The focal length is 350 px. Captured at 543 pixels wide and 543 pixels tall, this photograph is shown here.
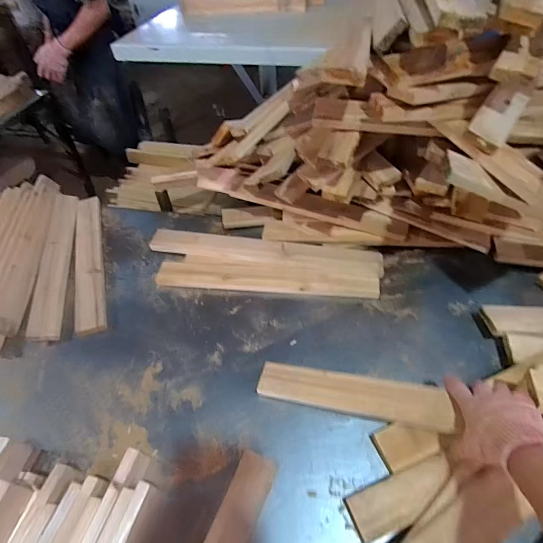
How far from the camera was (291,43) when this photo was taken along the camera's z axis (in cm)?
155.7

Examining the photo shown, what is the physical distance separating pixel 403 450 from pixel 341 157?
0.51m

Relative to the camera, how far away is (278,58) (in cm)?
123.8

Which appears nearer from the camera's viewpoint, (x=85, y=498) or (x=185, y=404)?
(x=85, y=498)

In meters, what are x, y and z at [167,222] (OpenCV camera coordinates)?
(-0.296, -0.139, 0.985)

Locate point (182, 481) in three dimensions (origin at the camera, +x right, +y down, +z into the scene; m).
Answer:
(-0.142, 0.335, 0.553)

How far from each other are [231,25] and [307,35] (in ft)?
1.16

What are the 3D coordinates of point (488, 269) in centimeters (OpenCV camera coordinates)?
(51.8, -0.6, 82.8)

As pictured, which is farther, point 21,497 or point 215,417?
point 215,417

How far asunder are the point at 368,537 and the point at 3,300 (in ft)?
2.77

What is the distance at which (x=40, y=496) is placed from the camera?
19.86 inches

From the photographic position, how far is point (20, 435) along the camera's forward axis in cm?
61.6

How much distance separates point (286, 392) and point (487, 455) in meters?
0.31

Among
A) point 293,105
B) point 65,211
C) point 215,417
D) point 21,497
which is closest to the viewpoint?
point 21,497

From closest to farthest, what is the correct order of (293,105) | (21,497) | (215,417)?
1. (21,497)
2. (215,417)
3. (293,105)

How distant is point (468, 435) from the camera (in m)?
0.48

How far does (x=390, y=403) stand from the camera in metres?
0.56

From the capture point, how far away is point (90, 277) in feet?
2.77

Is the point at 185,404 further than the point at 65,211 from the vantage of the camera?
No

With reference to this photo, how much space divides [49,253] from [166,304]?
0.36 metres

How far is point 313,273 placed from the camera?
2.659ft

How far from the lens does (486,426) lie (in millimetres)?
459

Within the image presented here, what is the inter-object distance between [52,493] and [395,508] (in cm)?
50.1
